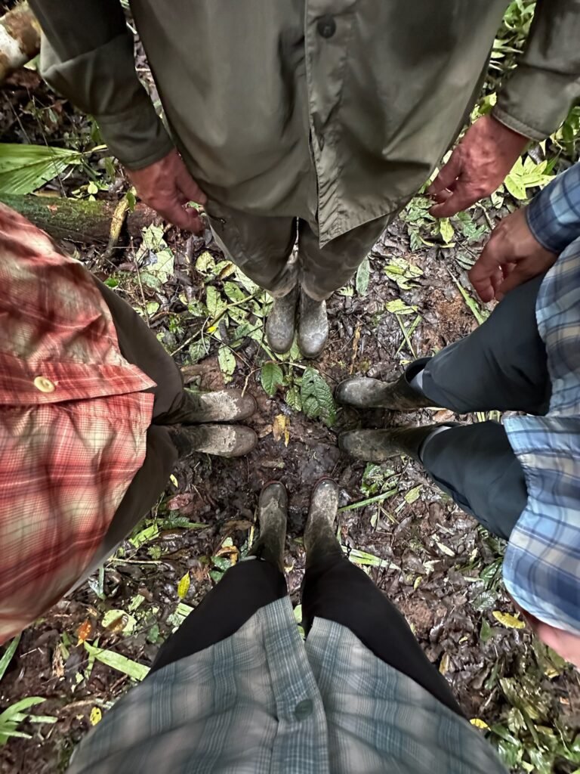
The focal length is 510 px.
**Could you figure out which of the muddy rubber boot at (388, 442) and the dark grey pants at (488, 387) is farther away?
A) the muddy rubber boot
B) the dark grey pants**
A

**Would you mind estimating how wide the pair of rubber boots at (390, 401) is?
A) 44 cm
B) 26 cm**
B

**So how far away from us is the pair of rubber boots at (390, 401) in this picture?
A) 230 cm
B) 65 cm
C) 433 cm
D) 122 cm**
D

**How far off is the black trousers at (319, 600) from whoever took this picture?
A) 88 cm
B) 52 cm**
A

